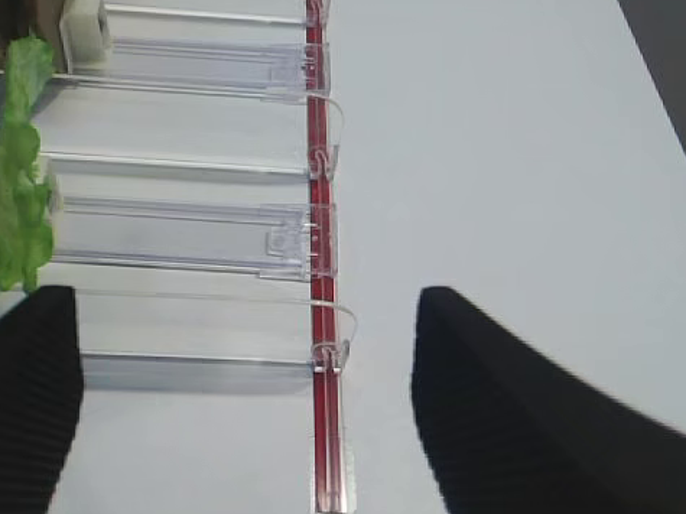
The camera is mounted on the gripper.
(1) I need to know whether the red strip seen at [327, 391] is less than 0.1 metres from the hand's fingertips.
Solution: no
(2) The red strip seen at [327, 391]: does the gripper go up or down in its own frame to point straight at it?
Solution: down
